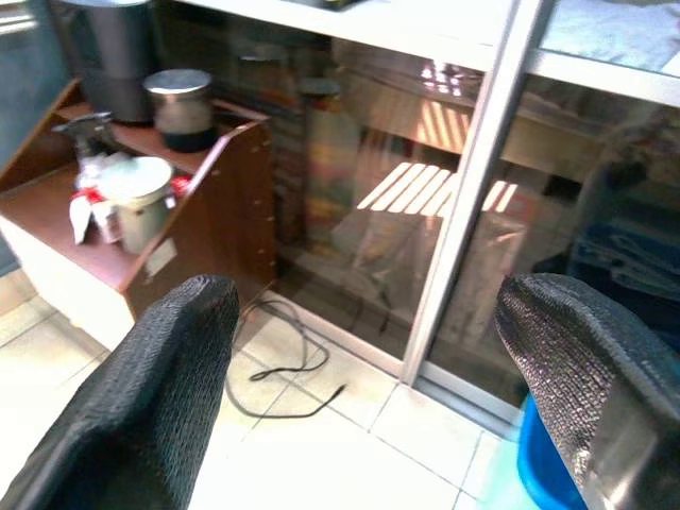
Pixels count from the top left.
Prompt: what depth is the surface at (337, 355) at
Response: 1.061 metres.

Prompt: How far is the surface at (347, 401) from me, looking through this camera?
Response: 0.970 metres.

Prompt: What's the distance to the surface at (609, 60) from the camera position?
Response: 0.482 metres.

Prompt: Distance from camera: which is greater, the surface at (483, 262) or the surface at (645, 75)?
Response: The surface at (483, 262).

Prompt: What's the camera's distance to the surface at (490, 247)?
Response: 0.779 metres.

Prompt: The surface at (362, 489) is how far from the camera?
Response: 0.833 metres.

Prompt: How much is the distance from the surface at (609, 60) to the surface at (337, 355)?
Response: 0.808 metres.

